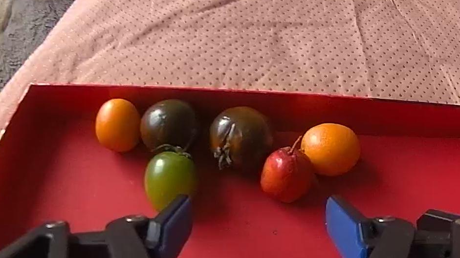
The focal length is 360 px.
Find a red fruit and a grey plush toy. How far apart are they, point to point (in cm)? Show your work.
Red fruit: at (286, 175), depth ~ 19.3 cm
Grey plush toy: at (10, 0), depth ~ 62.2 cm
Gap in the image plane ~ 62.0 cm
Depth gap = 62.2 - 19.3 = 42.9 cm
Total distance = sqrt(gap in the image plane**2 + depth gap**2) = sqrt(62.0**2 + 42.9**2) = 75.4 cm
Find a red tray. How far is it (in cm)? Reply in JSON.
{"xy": [59, 180], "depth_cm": 20.5}
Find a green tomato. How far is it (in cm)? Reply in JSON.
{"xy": [170, 174], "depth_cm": 18.7}
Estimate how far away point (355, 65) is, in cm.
29.3
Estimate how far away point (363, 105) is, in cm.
23.4
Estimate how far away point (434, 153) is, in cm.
24.0
